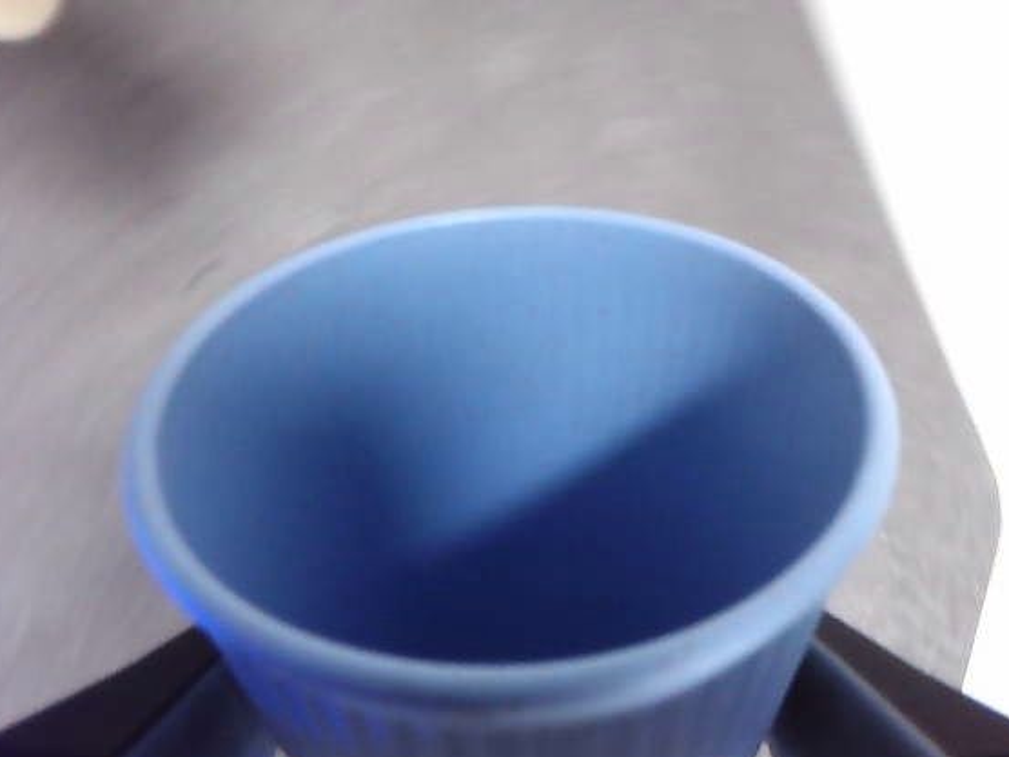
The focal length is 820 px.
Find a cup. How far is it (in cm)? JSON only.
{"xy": [507, 491], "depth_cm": 13.9}
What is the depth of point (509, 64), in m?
0.393
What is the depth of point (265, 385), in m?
0.102
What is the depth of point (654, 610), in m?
0.140
